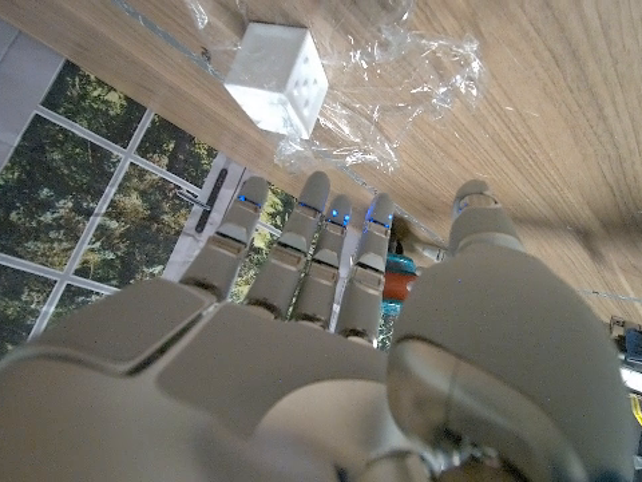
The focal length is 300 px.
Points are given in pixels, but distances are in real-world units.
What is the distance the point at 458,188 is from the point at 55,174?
0.578 metres

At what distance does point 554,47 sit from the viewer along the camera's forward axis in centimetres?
15.8

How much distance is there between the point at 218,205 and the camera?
0.599 m

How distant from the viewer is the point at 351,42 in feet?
0.721

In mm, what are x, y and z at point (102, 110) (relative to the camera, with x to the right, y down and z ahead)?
(-342, -190, 519)

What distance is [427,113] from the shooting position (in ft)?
0.822

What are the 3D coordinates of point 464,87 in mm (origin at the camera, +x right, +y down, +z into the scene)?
(105, -102, 209)

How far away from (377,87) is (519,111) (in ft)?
0.362

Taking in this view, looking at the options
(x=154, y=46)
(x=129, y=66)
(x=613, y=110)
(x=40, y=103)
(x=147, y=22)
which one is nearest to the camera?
(x=613, y=110)

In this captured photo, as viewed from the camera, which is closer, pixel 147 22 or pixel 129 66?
pixel 147 22

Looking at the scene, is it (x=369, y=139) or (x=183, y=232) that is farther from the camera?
(x=183, y=232)

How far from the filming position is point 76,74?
0.502 meters

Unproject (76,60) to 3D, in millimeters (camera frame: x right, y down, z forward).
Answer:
(-350, -241, 482)

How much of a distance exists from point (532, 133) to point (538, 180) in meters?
0.068

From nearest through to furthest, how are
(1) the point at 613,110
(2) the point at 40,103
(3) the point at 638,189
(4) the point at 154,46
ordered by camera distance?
(1) the point at 613,110
(3) the point at 638,189
(4) the point at 154,46
(2) the point at 40,103

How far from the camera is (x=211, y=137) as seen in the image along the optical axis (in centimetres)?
53.8

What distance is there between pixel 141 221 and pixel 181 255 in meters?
0.079

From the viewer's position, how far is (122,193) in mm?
530

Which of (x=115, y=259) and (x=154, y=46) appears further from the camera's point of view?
(x=115, y=259)

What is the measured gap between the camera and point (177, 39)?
31.6 centimetres

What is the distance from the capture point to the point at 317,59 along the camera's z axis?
248mm

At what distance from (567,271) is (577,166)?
27.5cm

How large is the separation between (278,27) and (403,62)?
0.321ft
